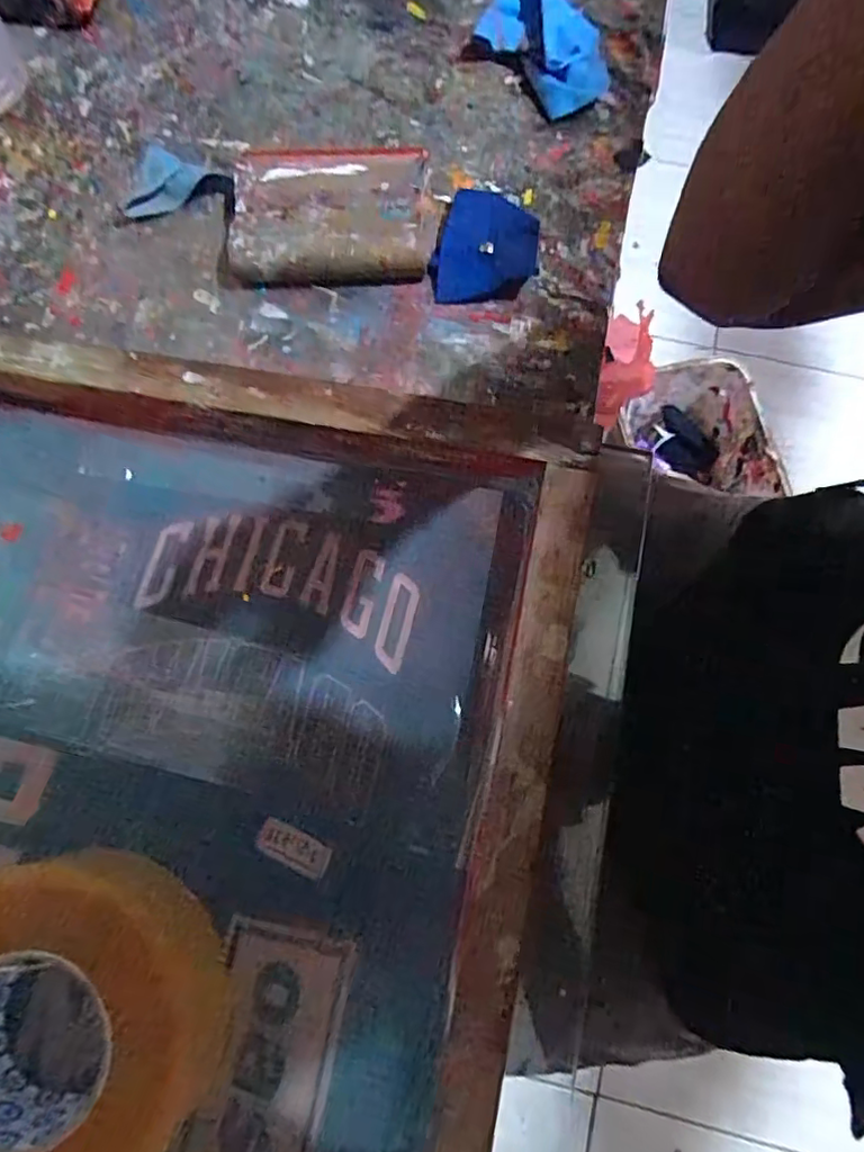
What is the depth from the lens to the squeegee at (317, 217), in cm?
42.8
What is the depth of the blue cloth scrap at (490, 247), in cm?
42.8
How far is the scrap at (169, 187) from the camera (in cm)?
44.3
